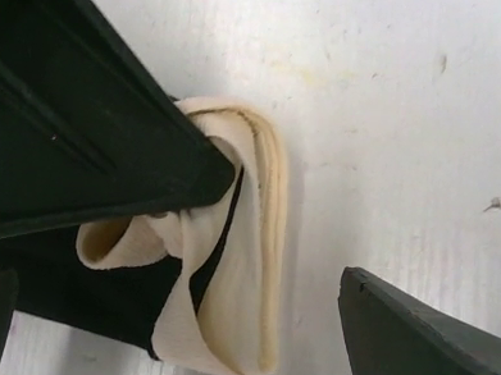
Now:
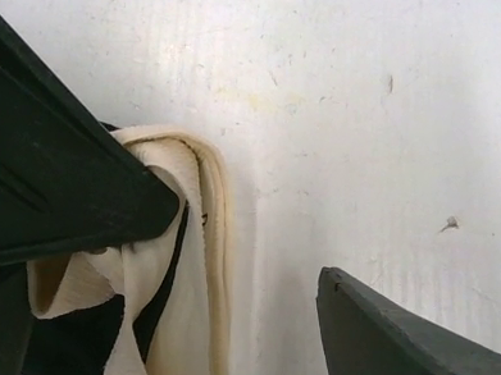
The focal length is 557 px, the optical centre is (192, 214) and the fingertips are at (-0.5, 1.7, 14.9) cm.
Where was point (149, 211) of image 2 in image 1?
[207, 180]
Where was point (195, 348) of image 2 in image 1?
[245, 311]
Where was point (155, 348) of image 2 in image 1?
[207, 309]
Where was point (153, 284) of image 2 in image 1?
[207, 249]
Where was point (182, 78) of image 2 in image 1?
[237, 50]
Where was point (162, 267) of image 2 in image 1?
[216, 233]
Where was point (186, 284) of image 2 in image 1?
[238, 250]
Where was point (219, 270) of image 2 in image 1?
[271, 239]
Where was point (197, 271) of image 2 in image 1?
[251, 239]
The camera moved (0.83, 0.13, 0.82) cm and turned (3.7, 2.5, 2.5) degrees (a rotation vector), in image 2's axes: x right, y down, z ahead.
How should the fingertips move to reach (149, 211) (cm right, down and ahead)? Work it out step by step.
In image 1: (207, 180)
Lens distortion: small
Without the rotation = (207, 180) rotated by (-3.7, -2.5, -2.5) degrees = (182, 216)
Disparity in x = 182 - 149 = 33 px
Pixels from centre = 182 - 192 = -10 px
Depth = (focal length * move right - pixels from centre * move ahead) / disparity = (557 * 0.83 - (-10) * 0.82) / 33 = (462.31 - (-8.2)) / 33 = 470.51 / 33 = 14.3 cm
Right of the camera = (x - centre x) * depth / focal length = (149 - 192) * 14.3 / 557 = -1.1 cm
Down from the camera = (y - centre y) * depth / focal length = (211 - 214) * 14.3 / 557 = -0.1 cm
From the fingertips = (right, down, depth) - fingertips = (-1.1, -0.1, 14.3) - (-0.5, 1.7, 14.9) = (-0.6, -1.8, -0.6) cm
Is that point where the fingertips would close? maybe
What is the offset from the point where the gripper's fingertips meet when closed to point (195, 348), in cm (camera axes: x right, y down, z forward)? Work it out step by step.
In image 1: (245, 311)
Lens distortion: small
Without the rotation = (245, 311) rotated by (-3.7, -2.5, -2.5) degrees = (226, 346)
Disparity in x = 226 - 195 = 31 px
Pixels from centre = 226 - 192 = 34 px
Depth = (focal length * move right - pixels from centre * move ahead) / disparity = (557 * 0.83 - 34 * 0.82) / 31 = (462.31 - 27.88) / 31 = 434.43 / 31 = 14.0 cm
Right of the camera = (x - centre x) * depth / focal length = (195 - 192) * 14.0 / 557 = 0.1 cm
Down from the camera = (y - centre y) * depth / focal length = (348 - 214) * 14.0 / 557 = 3.4 cm
From the fingertips = (right, down, depth) - fingertips = (0.1, 3.4, 14.0) - (-0.5, 1.7, 14.9) = (0.6, 1.7, -0.9) cm
Is that point where the fingertips would close? yes
